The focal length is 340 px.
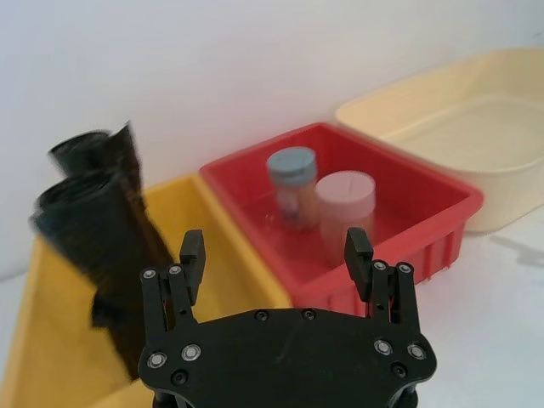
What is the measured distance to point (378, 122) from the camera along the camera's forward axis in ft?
1.668

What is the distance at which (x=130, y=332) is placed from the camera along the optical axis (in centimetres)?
27.2

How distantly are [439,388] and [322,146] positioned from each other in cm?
32.7

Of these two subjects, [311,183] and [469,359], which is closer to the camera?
[469,359]

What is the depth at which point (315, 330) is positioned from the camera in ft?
0.371

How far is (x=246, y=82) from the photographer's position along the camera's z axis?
1.419 feet

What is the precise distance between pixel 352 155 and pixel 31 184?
0.374m

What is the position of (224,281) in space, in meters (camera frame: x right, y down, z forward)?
(-0.049, 0.081, 0.355)

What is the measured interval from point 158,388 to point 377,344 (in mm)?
69

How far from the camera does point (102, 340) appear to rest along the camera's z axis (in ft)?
1.055

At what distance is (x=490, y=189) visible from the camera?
0.316 meters

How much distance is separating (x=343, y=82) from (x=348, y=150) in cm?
13.6

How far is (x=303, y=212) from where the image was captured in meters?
0.387

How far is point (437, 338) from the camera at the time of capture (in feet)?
0.859

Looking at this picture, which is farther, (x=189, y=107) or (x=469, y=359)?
(x=189, y=107)

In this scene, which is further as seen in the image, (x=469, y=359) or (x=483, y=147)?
(x=483, y=147)

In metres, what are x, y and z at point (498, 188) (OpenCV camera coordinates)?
(0.216, -0.016, 0.315)
